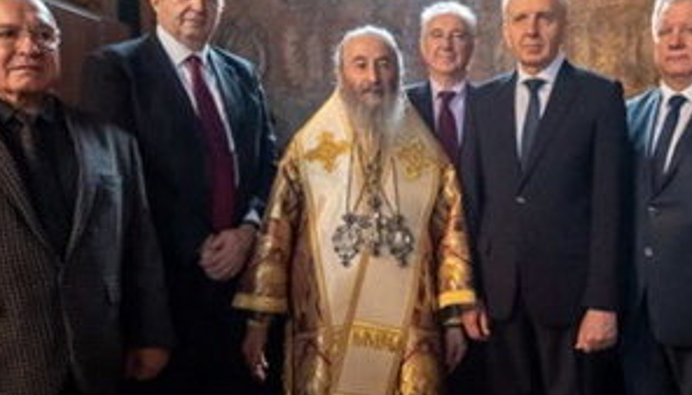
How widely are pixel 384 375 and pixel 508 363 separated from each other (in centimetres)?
43

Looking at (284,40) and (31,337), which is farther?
(284,40)

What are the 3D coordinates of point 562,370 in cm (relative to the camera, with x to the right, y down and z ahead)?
(74, 59, 276)

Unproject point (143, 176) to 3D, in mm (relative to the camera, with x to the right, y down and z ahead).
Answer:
(-636, -69, 2785)

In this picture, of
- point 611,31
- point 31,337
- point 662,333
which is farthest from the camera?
point 611,31

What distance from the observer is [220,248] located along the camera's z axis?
9.71ft

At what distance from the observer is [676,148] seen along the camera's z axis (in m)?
2.62

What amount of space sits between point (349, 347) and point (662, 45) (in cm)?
146

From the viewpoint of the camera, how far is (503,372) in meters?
2.87

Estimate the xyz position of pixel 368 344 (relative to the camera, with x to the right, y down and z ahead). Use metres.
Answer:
(0.09, 0.50, 2.82)

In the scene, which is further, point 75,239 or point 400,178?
point 400,178

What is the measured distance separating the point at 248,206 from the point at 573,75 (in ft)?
4.19

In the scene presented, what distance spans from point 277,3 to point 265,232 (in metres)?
5.32

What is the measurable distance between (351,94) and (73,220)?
3.37ft

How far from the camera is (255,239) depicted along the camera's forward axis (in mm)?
3014

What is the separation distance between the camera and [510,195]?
2.80 metres

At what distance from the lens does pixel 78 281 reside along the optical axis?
2267 millimetres

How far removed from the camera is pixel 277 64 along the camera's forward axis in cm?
783

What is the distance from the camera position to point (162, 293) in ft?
8.41

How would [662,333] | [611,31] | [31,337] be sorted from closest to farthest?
[31,337] < [662,333] < [611,31]

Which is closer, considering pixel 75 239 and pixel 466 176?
pixel 75 239

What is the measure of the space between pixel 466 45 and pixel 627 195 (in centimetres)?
83

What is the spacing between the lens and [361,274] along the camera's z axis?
9.31 ft
